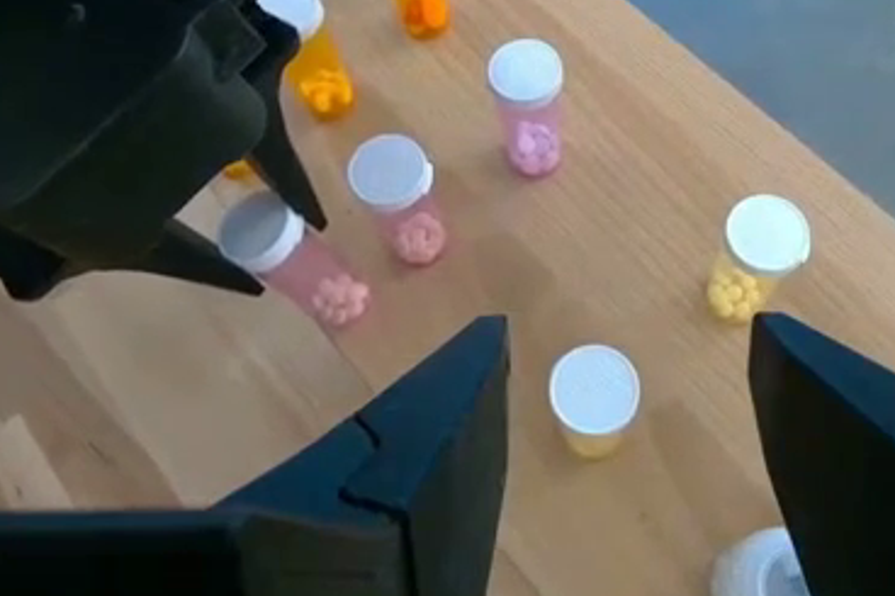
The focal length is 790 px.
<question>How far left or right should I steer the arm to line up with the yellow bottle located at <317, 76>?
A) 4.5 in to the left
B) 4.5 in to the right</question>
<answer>A</answer>
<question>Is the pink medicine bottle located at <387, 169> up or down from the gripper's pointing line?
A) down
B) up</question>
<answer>A</answer>
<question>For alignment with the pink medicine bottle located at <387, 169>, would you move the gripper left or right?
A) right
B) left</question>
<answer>B</answer>
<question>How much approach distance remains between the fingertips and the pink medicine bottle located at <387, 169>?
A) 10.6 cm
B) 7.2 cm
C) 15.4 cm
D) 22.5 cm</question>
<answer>C</answer>
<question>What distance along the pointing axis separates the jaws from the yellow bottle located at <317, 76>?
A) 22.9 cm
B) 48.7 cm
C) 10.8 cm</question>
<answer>A</answer>
